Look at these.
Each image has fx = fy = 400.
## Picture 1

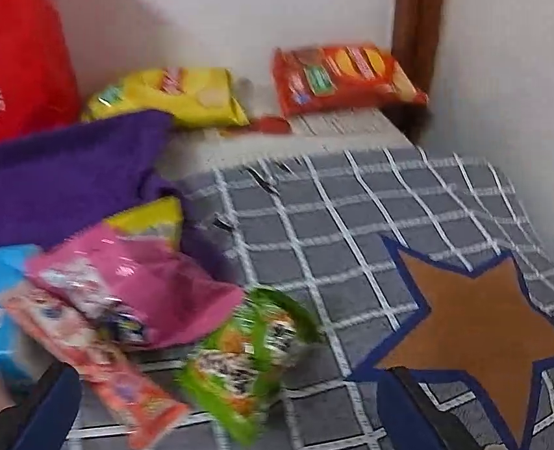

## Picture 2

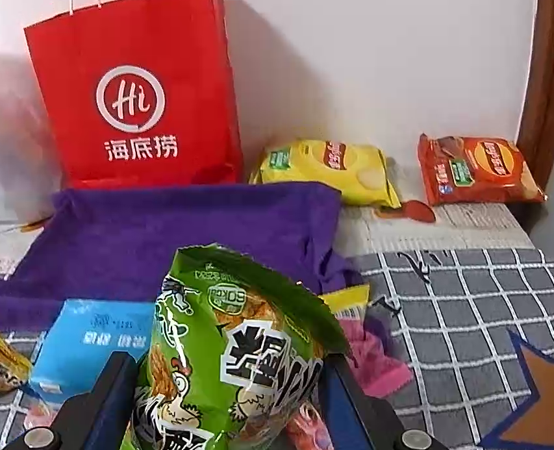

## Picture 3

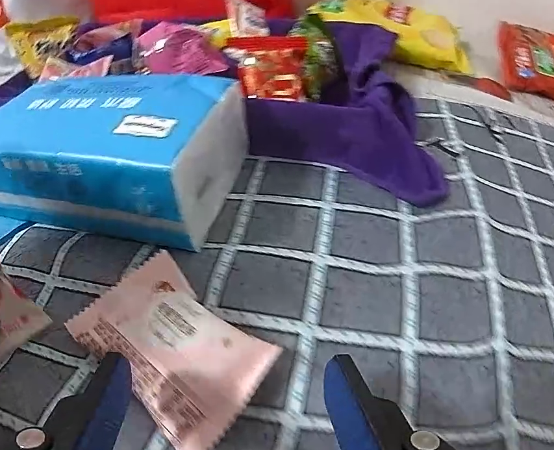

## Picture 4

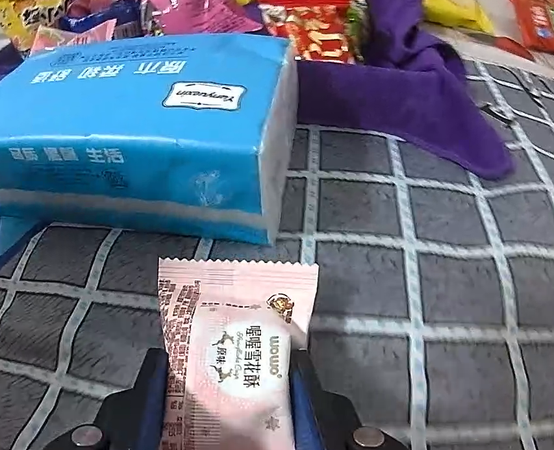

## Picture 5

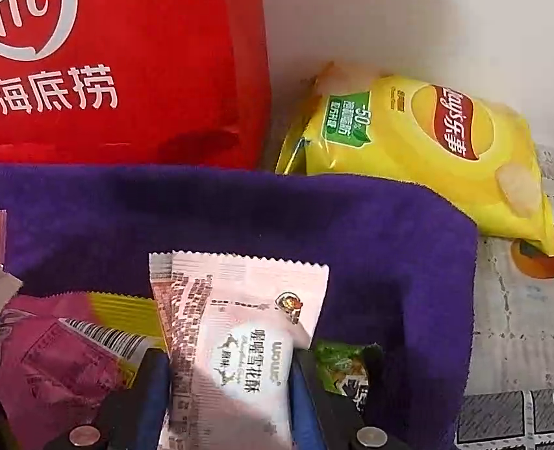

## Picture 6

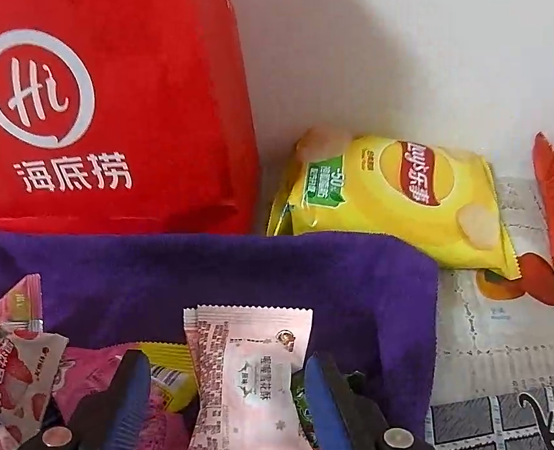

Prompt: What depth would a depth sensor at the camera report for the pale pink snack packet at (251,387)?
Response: approximately 0.155 m

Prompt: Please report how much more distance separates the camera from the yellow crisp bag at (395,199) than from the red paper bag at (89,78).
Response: approximately 0.084 m

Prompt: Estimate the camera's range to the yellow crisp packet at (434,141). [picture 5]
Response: approximately 0.229 m

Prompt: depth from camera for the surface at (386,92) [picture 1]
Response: approximately 0.488 m

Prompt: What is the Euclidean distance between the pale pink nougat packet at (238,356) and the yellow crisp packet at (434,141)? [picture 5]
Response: approximately 0.183 m

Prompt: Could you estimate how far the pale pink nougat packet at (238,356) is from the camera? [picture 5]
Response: approximately 0.113 m

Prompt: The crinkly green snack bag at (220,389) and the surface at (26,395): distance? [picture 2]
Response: approximately 0.303 m

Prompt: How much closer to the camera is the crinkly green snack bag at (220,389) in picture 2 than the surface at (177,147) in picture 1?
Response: 0.336 m

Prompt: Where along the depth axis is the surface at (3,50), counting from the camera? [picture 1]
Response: approximately 0.315 m

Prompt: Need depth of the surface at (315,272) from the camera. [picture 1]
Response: approximately 0.283 m

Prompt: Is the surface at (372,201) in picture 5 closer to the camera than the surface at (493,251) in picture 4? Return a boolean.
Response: false

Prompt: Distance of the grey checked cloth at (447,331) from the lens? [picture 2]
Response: approximately 0.334 m

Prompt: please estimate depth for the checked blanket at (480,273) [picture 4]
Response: approximately 0.152 m

